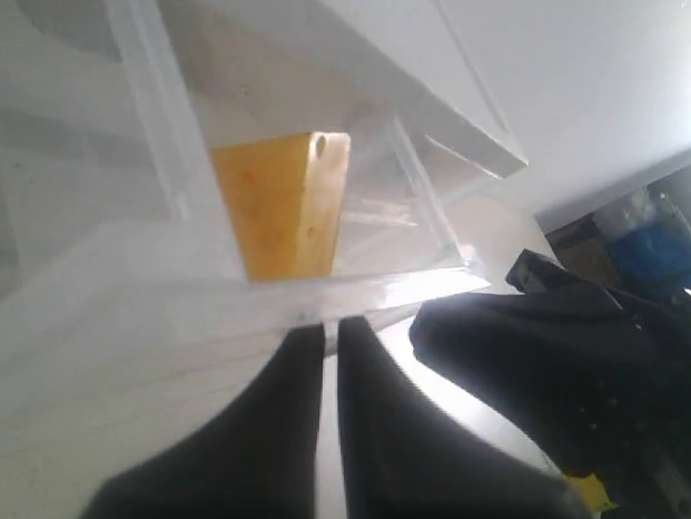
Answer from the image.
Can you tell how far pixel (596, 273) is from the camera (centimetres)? 309.8
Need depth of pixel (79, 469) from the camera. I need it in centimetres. 27.9
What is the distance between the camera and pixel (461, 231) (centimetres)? 111.2
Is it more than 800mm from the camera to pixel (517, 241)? Yes.
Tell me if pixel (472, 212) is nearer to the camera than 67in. Yes.
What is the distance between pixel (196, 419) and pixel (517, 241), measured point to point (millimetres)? 1366
